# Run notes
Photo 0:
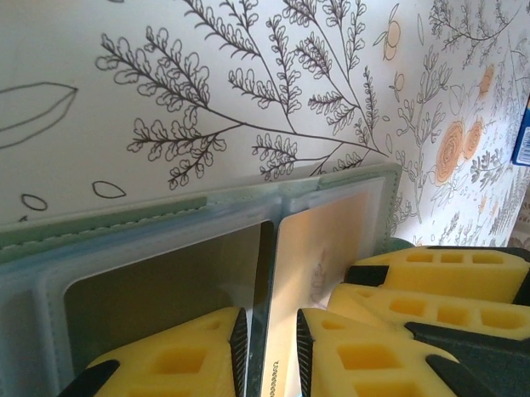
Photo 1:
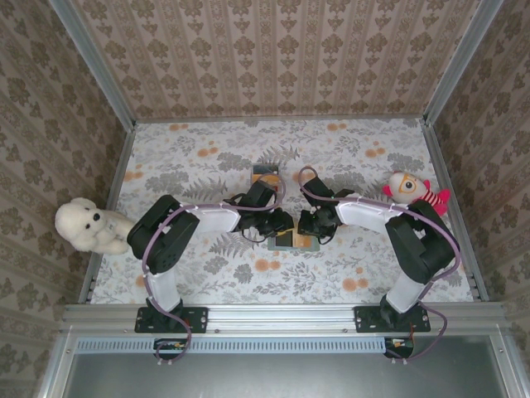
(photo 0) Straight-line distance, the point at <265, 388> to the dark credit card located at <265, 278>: 4.4 centimeters.
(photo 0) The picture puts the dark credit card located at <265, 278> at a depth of 9.9 centimeters.
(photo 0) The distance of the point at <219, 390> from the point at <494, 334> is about 6.8 centimeters.
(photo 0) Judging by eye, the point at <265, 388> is 11.3 centimeters from the camera.
